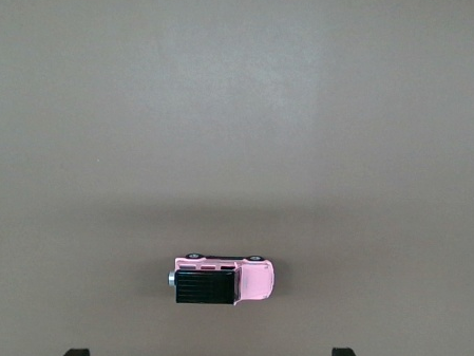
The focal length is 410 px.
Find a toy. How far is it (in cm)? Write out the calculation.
Location: (203, 279)
Opposite edges: (169, 277), (272, 281)
Apparent size = sqrt((272 - 169)^2 + (281 - 277)^2) = 103 px
Actual size ≈ 12.7 cm
Distance from the camera = focal length * actual size / apparent size = 410 * 12.7 / 103 = 50.6 cm
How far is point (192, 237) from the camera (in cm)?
53.1
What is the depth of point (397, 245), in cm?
53.4
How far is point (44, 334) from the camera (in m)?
0.55
